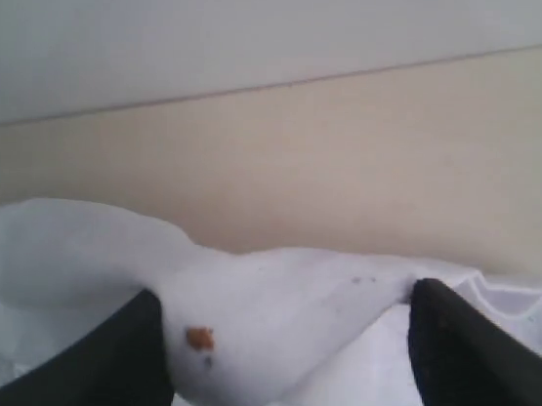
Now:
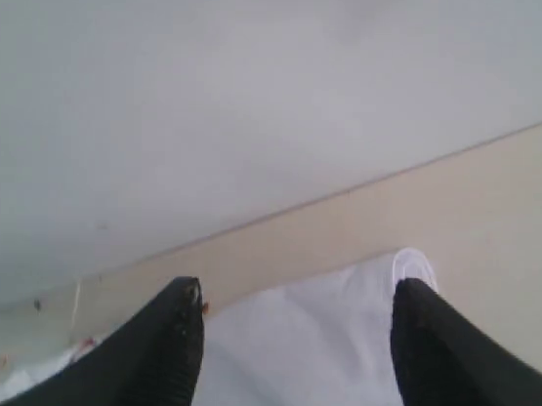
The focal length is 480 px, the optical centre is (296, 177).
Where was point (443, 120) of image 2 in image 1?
[432, 18]
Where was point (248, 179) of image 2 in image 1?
[173, 35]
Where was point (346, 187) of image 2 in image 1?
[281, 75]
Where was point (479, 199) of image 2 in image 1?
[434, 114]
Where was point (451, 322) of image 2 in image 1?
on the gripper
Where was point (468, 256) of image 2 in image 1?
[410, 168]
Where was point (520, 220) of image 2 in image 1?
[473, 140]
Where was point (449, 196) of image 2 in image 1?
[401, 105]
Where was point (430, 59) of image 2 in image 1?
out of view
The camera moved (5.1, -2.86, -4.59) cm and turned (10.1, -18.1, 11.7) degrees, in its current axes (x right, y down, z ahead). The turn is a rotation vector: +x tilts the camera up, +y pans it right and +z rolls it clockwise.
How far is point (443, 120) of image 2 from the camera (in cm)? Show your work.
Same point in image 1: (432, 18)
Lens distortion: small
Corrected for the turn = (432, 18) rotated by (-10.1, 18.1, -11.7) degrees = (573, 50)
Shift in x = 573 - 443 = 130 px
Pixels from centre = 573 - 296 = 277 px
Depth = (focal length × move right - pixels from centre × move ahead) / shift = (480 × 5.1 - 277 × (-4.59)) / 130 = (2448 - (-1271.43)) / 130 = 3719.43 / 130 = 28.6 cm
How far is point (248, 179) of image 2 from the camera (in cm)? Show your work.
Same point in image 1: (173, 35)
Lens distortion: small
Corrected for the turn = (173, 35) rotated by (-10.1, 18.1, -11.7) degrees = (312, 138)
Shift in x = 312 - 248 = 64 px
Pixels from centre = 312 - 296 = 16 px
Depth = (focal length × move right - pixels from centre × move ahead) / shift = (480 × 5.1 - 16 × (-4.59)) / 64 = (2448 - (-73.44)) / 64 = 2521.44 / 64 = 39.4 cm
